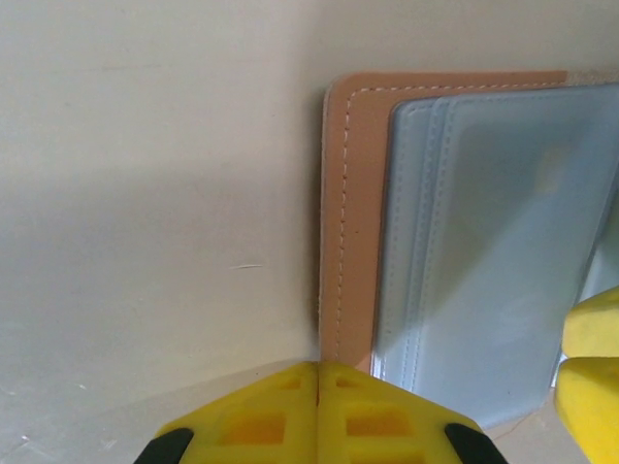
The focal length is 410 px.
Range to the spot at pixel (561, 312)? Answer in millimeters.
111 mm

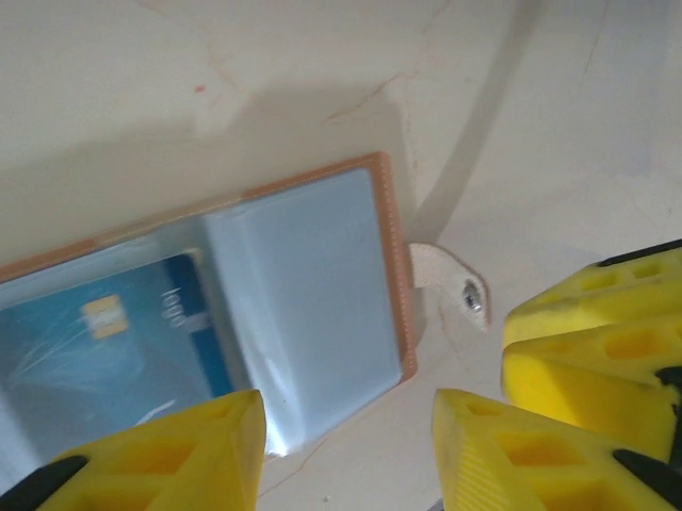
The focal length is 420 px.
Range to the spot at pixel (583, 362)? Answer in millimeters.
85 mm

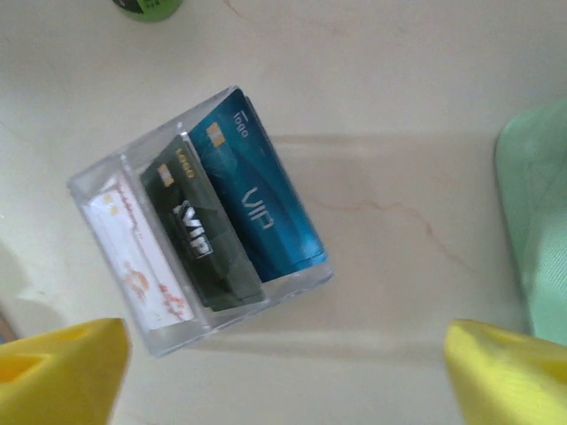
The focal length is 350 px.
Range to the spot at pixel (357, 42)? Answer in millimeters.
231 mm

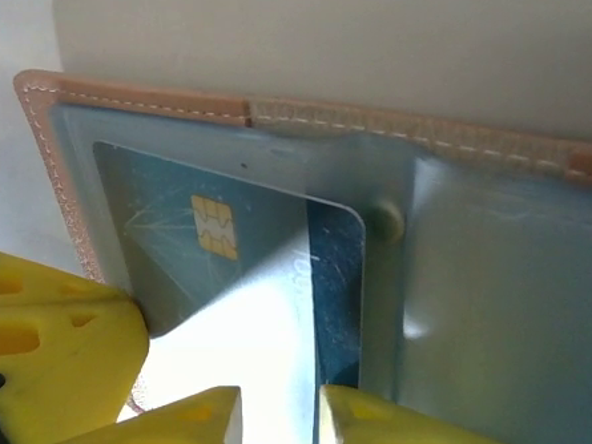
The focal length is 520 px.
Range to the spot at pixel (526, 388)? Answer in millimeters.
72 mm

